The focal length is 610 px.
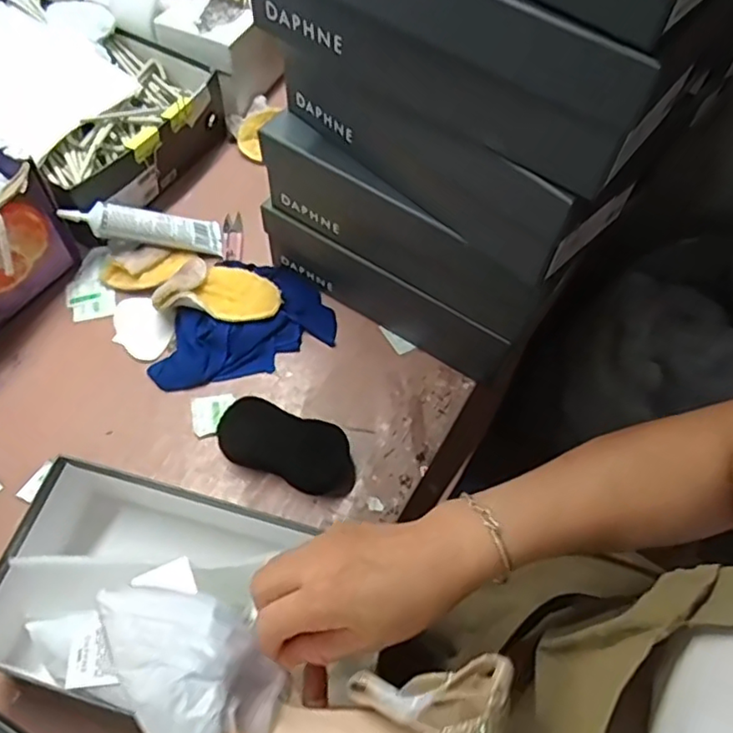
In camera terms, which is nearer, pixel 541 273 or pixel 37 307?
pixel 541 273

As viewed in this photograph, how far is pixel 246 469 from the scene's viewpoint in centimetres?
58.8

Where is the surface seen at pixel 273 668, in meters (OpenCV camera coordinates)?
(-0.056, 0.181, 0.366)

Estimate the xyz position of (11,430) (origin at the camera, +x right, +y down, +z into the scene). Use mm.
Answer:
(-348, 63, 597)

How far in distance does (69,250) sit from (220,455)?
299 mm

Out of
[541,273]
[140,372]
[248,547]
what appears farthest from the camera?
[140,372]

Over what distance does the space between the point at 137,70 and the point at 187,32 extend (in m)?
0.09

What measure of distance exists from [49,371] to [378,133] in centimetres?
42.0

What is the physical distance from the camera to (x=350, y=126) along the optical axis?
1.681 ft

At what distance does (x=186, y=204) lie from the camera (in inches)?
30.16

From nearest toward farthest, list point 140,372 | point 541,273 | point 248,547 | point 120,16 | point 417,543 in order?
1. point 417,543
2. point 541,273
3. point 248,547
4. point 140,372
5. point 120,16

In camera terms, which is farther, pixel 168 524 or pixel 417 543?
pixel 168 524

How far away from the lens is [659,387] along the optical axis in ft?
2.54

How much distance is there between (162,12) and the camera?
2.511 feet

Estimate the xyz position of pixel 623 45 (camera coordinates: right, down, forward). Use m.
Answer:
(0.129, -0.161, 0.305)

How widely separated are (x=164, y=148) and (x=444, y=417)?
447 mm

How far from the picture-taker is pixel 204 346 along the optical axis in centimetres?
64.2

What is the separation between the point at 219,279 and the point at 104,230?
130mm

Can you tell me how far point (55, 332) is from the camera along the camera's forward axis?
66.1cm

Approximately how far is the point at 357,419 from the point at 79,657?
311 mm

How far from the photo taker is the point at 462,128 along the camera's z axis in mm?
405

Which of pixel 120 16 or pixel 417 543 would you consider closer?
pixel 417 543

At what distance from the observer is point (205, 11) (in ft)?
2.52
